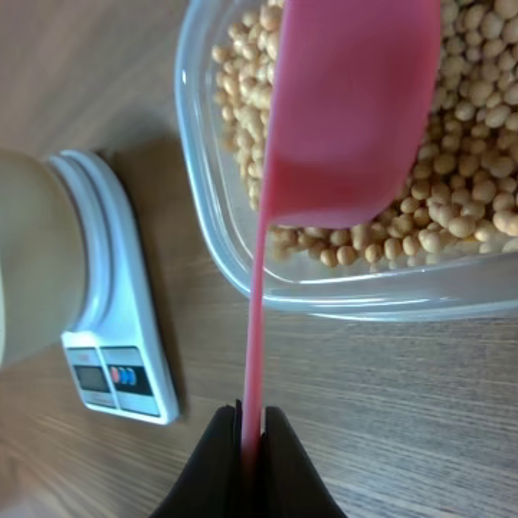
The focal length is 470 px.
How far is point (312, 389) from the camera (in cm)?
24.2
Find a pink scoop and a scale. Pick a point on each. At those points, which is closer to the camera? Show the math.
Pink scoop: at (357, 66), depth ≈ 10.4 cm
Scale: at (114, 351), depth ≈ 36.2 cm
Compare the depths: 10.4 < 36.2
Answer: pink scoop
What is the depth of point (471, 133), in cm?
14.4
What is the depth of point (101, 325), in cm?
36.5
